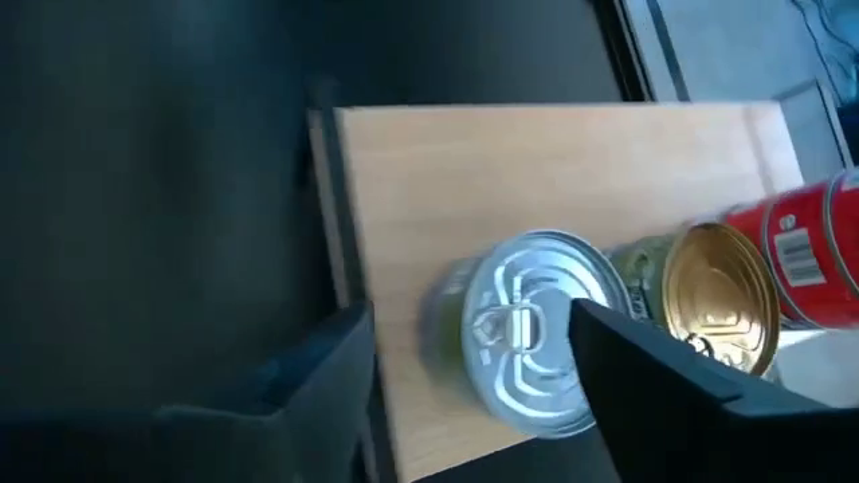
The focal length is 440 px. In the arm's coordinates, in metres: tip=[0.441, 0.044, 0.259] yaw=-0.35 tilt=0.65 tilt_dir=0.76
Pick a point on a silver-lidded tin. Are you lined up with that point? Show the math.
Silver-lidded tin: pixel (529, 341)
Where the gripper would land, going straight down: (346, 328)
Offset right in the picture ≈ 0.068 m
Offset up in the picture ≈ -0.008 m
Picture right, in the arm's axes = (cos(yaw), sin(yaw)) = (cos(-0.35), sin(-0.35)) = (0.939, -0.343)
Picture up, in the arm's axes = (-sin(yaw), cos(yaw)) = (0.343, 0.939)
Move = offset right × picture right + offset up × picture up = 0.068 × (0.939, -0.343) + (-0.008) × (0.343, 0.939) = (0.061, -0.031) m
Goal = tip + move = (0.441, 0.044) + (0.061, -0.031) = (0.502, 0.013) m
Distance to move = √(0.061² + (-0.031)²) = 0.068 m
Lined up (within 0.02 m)? 0.068 ≥ 0.02, so no
